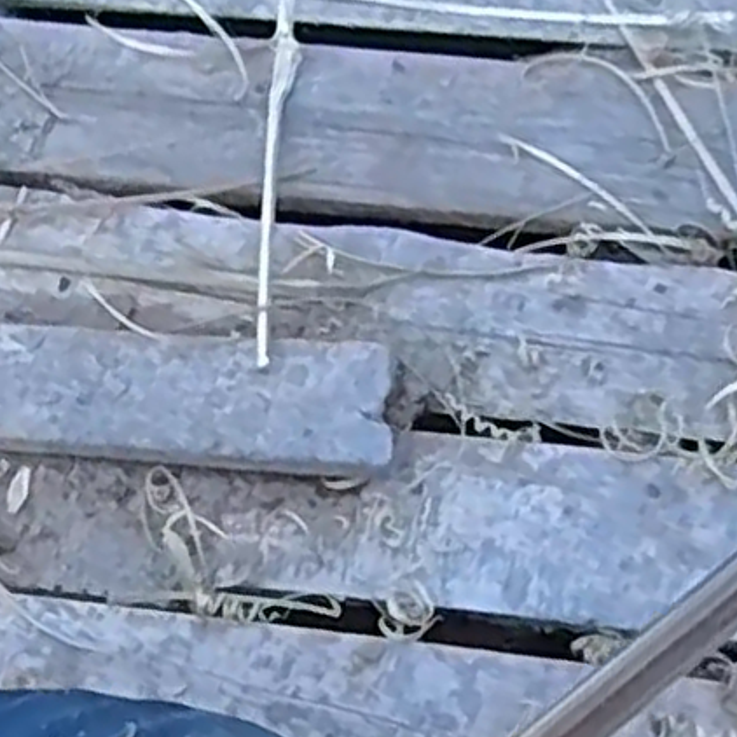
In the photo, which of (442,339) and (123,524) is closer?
(123,524)

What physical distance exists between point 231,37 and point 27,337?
0.191 metres

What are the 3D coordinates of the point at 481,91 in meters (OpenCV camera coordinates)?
(0.054, -0.134, 0.559)

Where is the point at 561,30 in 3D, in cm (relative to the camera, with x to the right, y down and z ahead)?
(9.5, -16.8, 58.1)

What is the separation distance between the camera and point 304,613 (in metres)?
0.444

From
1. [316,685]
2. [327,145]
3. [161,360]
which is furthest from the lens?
[327,145]

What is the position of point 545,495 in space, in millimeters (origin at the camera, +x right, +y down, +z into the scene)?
(72, 53, 473)

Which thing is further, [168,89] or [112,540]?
[168,89]

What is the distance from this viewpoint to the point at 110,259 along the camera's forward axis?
508 mm

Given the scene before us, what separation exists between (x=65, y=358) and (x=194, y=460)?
7.5 cm

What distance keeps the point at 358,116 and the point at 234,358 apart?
14.8 centimetres

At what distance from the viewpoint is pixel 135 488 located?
0.460m

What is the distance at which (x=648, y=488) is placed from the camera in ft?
1.563

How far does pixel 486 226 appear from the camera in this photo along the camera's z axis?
1.749 feet

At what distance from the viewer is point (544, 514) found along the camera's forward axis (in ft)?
1.542

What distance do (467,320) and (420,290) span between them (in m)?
0.025

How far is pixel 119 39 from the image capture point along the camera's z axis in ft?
1.848

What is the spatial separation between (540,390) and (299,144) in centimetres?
16.3

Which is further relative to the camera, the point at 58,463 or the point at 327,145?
the point at 327,145

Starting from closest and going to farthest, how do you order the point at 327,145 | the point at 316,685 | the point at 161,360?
1. the point at 316,685
2. the point at 161,360
3. the point at 327,145

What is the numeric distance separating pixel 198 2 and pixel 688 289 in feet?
0.918

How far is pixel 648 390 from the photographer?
0.495m

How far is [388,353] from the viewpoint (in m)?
0.484
